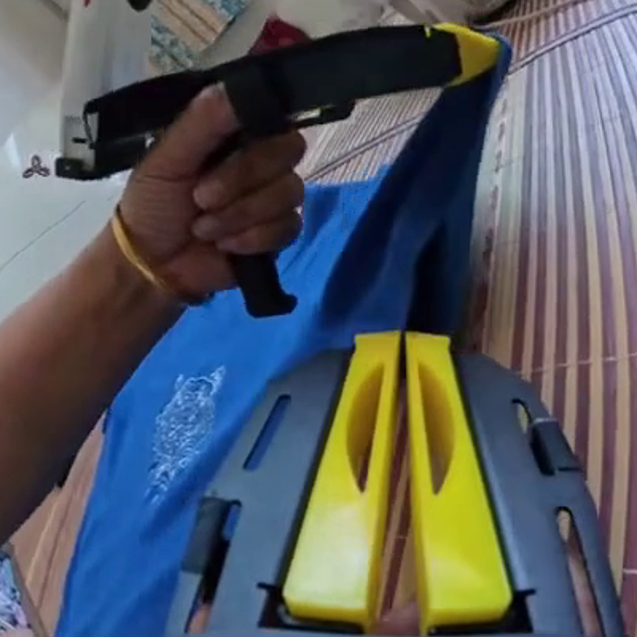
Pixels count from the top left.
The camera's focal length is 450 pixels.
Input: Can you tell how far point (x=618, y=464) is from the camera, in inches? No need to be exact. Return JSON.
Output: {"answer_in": 8}
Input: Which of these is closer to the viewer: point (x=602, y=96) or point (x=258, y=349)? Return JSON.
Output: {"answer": "point (x=602, y=96)"}
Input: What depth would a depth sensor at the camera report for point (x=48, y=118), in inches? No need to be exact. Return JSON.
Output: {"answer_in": 88}
